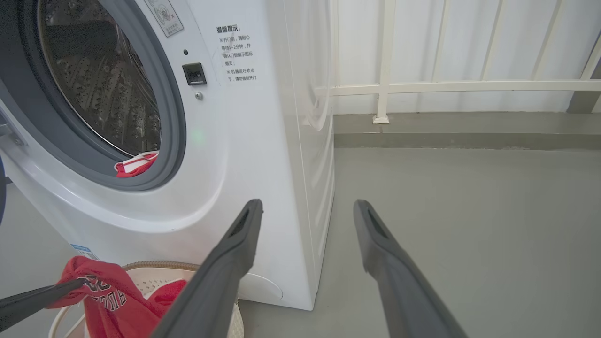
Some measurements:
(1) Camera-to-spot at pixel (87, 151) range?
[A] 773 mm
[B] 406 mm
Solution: [B]
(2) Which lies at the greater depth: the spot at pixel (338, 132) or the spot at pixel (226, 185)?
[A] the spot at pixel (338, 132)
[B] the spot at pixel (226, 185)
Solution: [A]
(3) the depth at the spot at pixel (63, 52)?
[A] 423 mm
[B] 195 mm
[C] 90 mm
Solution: [A]
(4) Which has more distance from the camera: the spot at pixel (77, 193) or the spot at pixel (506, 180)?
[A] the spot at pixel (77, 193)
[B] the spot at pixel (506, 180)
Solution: [B]
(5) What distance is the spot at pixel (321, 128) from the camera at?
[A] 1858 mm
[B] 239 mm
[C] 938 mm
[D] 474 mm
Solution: [D]
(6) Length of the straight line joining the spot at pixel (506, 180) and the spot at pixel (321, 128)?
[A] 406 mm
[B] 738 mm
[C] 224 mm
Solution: [B]
